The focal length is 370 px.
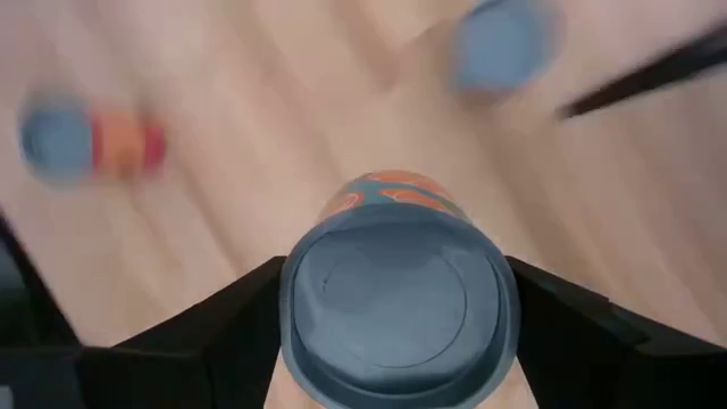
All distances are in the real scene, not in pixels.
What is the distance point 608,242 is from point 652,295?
0.189 ft

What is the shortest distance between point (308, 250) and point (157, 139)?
0.311 metres

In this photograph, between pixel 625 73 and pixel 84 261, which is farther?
pixel 84 261

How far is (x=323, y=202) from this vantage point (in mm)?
333

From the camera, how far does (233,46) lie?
33.0 centimetres

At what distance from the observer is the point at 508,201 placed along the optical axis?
312 mm

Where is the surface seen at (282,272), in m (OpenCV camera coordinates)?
(-0.020, 0.017, 0.095)

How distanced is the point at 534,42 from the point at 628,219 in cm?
16.8

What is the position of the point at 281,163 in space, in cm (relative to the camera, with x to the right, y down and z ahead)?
(-7.2, -3.9, 33.5)

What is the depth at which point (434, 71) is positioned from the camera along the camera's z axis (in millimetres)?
309

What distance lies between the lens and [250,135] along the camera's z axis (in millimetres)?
336

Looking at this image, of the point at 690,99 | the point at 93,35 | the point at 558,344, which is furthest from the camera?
the point at 93,35

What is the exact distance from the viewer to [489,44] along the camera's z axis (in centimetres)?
25.3

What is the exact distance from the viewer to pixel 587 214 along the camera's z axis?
30.4cm

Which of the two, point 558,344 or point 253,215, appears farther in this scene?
point 253,215

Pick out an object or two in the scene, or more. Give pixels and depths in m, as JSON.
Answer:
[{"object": "orange-patterned can", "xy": [391, 289], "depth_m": 0.103}]

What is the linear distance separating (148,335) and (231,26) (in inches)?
13.09

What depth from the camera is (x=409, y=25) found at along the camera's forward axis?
1.010 ft
